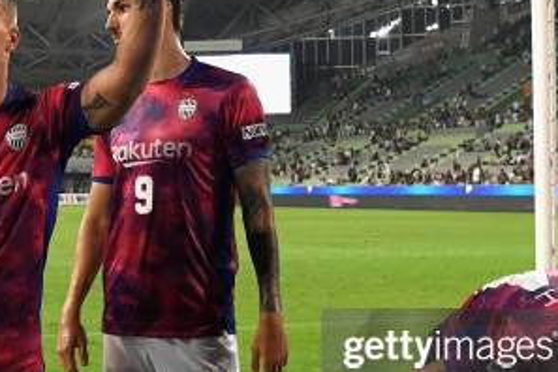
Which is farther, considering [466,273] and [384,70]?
[384,70]

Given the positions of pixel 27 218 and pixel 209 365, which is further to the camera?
pixel 209 365

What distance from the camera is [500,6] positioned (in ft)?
171

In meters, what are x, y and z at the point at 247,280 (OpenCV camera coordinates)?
(-0.41, 1.22, 13.71)

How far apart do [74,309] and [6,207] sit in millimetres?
918

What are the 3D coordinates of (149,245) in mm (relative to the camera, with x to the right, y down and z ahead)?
(-410, 187, 3372)

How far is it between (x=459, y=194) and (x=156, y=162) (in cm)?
3325

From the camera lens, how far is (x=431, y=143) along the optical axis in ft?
151

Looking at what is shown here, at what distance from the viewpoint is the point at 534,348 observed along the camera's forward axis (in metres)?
2.93

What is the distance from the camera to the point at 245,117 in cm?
339

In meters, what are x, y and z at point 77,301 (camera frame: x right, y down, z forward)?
(-0.68, 0.39, 3.57)

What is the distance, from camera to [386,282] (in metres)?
13.5

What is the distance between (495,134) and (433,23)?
16317 millimetres

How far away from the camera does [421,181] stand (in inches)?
1673

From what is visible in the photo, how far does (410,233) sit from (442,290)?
34.3ft

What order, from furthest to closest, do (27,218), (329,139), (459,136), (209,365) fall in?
(329,139) > (459,136) > (209,365) > (27,218)

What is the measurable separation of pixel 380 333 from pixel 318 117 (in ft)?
179

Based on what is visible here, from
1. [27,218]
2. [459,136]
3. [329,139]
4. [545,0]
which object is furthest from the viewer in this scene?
[329,139]

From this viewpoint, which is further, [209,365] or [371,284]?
[371,284]

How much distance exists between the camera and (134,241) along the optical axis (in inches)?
134

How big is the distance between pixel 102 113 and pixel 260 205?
30.8 inches

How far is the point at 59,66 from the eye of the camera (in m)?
57.5

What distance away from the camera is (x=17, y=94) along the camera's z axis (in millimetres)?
2864
